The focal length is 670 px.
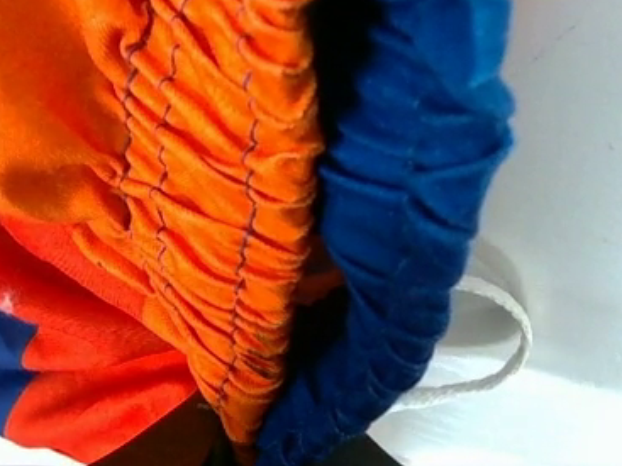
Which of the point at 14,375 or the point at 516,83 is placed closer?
the point at 516,83

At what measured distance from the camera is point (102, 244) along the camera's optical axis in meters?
0.137

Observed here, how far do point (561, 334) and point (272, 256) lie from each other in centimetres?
8.2

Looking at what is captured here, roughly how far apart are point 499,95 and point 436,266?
0.070ft

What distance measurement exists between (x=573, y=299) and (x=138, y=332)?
0.319 feet

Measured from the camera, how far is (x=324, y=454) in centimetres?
8.6

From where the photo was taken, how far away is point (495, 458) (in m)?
0.173

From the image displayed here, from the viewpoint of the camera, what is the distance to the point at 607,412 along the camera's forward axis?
152mm

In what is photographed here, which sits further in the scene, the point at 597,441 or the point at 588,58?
the point at 597,441

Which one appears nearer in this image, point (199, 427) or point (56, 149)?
point (199, 427)

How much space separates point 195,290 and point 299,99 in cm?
3.9

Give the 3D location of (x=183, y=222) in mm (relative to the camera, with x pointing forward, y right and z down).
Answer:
(108, -21, -1)

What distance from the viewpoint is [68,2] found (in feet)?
0.393

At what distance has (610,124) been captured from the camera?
126 mm

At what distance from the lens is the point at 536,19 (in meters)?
0.124

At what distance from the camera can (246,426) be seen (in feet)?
0.324

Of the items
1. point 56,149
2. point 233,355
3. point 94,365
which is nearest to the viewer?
point 233,355

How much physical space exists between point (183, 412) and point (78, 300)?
0.071m

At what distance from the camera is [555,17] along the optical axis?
12.2cm

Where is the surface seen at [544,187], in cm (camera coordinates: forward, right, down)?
(13.7, 4.7, -0.9)

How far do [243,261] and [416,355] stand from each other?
30 mm

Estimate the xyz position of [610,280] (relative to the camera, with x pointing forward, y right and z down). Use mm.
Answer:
(138, 62, 10)

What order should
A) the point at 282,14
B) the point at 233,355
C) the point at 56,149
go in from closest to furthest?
the point at 282,14
the point at 233,355
the point at 56,149
